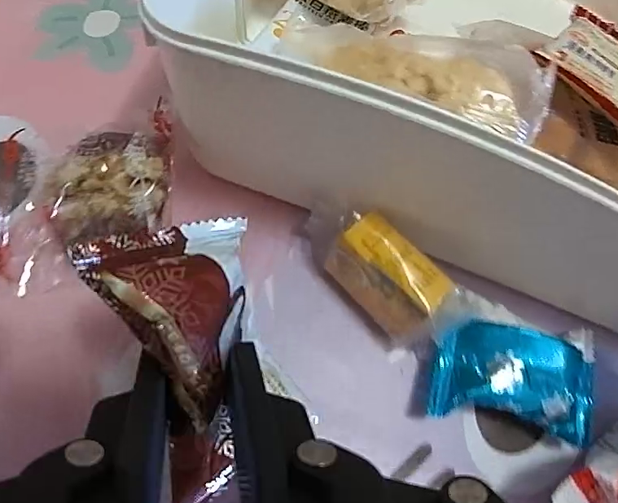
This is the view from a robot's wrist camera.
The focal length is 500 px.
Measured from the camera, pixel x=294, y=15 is 21.6cm away.
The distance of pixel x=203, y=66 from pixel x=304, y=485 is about 10.6cm.
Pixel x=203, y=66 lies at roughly 12.7cm from the camera.
